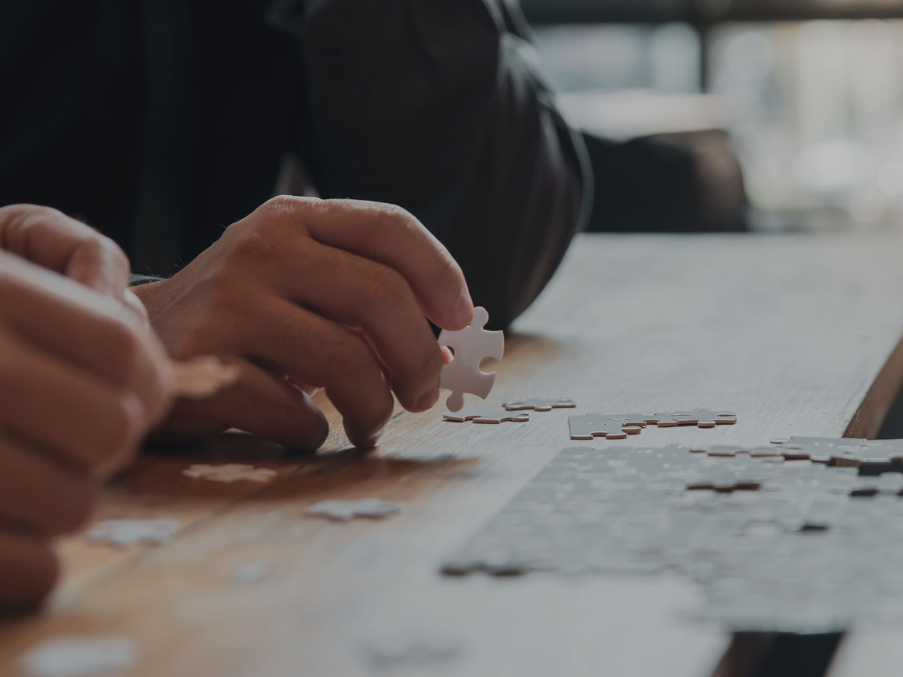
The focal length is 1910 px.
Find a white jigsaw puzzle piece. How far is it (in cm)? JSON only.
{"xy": [471, 359], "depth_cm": 54.2}
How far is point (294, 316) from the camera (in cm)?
51.6
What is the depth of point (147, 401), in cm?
39.1
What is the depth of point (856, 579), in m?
0.398
